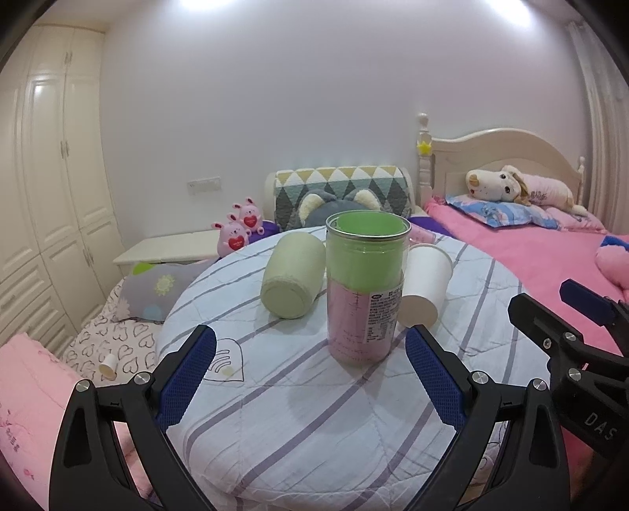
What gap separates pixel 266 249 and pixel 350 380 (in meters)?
0.33

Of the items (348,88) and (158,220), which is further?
(158,220)

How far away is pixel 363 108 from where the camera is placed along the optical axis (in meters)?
1.07

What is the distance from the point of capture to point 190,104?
1.09 m

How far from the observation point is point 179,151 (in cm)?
123.8

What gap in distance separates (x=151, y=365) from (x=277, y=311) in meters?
0.76

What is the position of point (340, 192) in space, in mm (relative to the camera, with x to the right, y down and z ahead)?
(149, -306, 1097)

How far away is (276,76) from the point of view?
1.02 metres

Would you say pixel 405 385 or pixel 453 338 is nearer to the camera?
pixel 405 385

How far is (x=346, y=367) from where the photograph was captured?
20.8 centimetres

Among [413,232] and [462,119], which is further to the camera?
[462,119]

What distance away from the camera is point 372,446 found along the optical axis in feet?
0.43

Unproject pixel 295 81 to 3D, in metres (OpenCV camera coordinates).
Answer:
(-0.071, -0.927, 1.028)

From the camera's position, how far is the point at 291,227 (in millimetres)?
1118

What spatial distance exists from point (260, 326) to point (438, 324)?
0.673 feet

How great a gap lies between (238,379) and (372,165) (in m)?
1.25

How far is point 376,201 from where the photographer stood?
101.7 centimetres

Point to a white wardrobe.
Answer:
(47, 197)

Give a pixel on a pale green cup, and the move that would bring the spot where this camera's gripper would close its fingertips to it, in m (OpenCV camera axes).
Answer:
[293,279], offset (-0.016, -0.012, 0.129)

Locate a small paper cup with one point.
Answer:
(108, 366)
